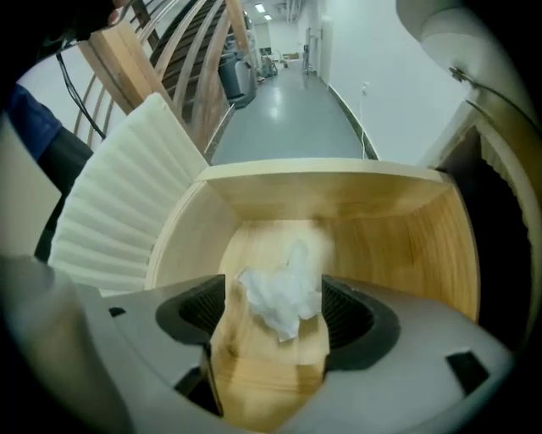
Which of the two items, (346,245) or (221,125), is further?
(221,125)

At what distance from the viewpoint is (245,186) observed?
110mm

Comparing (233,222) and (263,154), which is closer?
(233,222)

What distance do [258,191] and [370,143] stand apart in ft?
3.751

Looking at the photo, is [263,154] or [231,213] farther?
[263,154]

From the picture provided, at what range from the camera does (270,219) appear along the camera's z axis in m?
0.179

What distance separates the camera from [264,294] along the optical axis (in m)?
0.125

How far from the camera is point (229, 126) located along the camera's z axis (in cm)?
115.7

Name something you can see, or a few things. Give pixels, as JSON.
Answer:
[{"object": "open wooden drawer", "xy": [399, 242]}]

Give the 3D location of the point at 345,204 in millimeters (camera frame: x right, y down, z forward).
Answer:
(80, -11, 127)

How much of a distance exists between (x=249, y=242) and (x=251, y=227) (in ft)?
0.069

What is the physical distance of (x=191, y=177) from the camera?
0.331 ft

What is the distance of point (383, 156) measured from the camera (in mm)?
649

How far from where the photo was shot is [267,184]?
0.104 meters

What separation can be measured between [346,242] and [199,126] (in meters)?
1.131

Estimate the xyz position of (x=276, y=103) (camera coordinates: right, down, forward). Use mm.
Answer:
(62, -1344, 1257)

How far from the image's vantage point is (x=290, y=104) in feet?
4.014

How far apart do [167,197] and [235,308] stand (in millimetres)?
149
